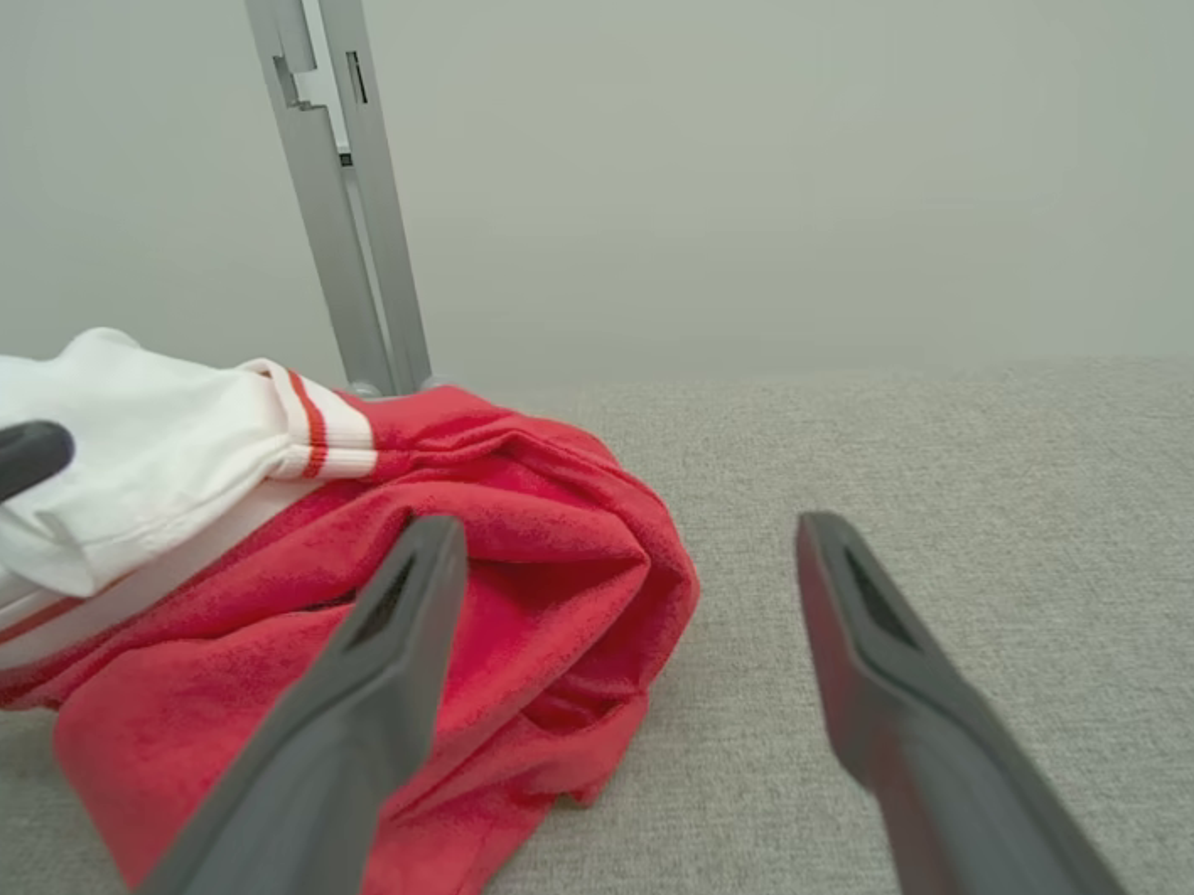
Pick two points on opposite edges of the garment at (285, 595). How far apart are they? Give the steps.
Real span: about 12.6 cm
Endpoints: (106, 843), (434, 389)
Span in the image = sqrt((434 - 106)^2 + (843 - 389)^2) = 560 px
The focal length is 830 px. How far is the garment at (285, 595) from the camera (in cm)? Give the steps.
Distance from the camera = focal length * real span / span in the image = 830 * 12.6 / 560 = 18.7 cm
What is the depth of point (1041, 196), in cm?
65.2
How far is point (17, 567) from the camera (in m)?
0.18
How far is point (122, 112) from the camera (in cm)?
63.1
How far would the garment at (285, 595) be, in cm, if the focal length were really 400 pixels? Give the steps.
Distance from the camera = focal length * real span / span in the image = 400 * 12.6 / 560 = 9.0 cm
